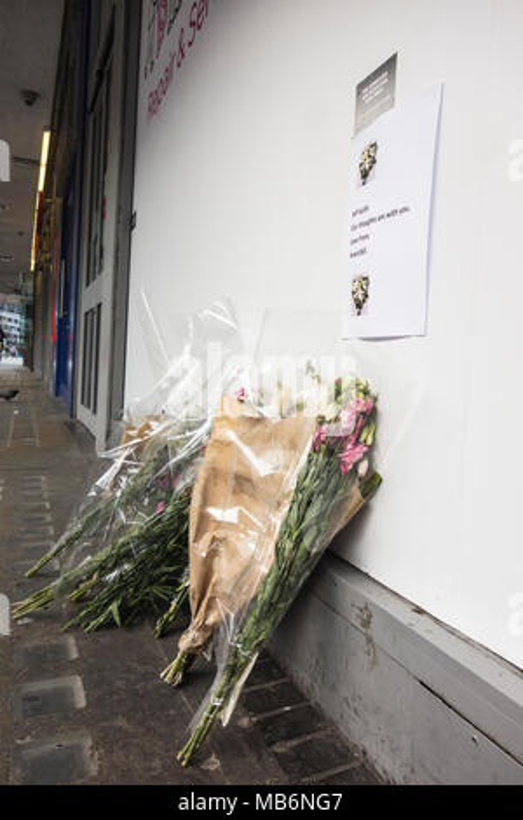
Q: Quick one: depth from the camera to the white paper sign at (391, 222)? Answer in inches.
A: About 39.9 inches
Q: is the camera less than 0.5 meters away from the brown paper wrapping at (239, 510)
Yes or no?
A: No
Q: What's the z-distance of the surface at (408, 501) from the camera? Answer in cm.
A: About 97.6 centimeters
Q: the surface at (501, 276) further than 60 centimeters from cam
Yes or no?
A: Yes
